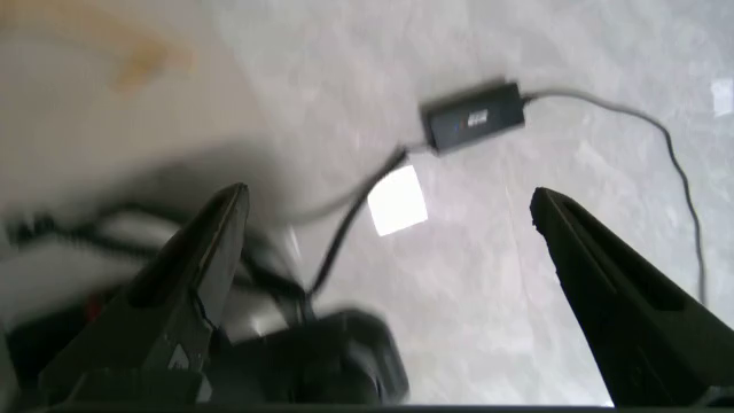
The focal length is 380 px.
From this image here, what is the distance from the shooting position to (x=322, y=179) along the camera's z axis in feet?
2.61

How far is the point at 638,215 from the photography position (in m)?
0.90

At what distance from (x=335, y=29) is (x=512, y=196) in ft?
1.72

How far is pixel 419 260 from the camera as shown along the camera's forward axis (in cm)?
87.5

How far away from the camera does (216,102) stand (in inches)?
27.68

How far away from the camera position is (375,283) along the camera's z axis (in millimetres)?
884

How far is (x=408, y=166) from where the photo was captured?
31.84 inches

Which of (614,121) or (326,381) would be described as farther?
(614,121)

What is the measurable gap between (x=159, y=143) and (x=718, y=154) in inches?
48.77

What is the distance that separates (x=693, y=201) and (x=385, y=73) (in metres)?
0.82

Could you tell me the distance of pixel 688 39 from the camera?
0.81 m

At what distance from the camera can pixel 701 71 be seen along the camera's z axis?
2.712 feet

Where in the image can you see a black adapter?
(473, 117)

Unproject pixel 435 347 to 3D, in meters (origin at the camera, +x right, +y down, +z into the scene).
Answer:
(0.176, 0.359, 0.949)

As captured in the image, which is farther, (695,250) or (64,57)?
(695,250)

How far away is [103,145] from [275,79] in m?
0.34

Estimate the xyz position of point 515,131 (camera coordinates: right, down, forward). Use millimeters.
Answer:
(328, -163, 817)

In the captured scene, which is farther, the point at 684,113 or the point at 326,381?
the point at 684,113
